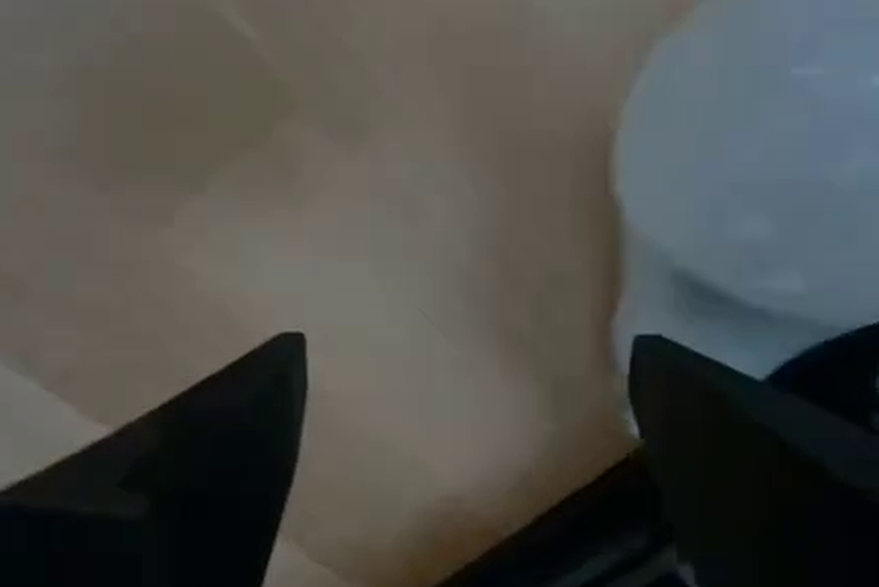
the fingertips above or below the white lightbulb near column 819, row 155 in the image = Below.
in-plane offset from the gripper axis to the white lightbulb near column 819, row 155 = 7.1 cm right, 2.6 cm up.
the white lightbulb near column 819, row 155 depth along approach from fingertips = 3.2 cm.
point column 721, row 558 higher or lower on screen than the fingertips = Lower.
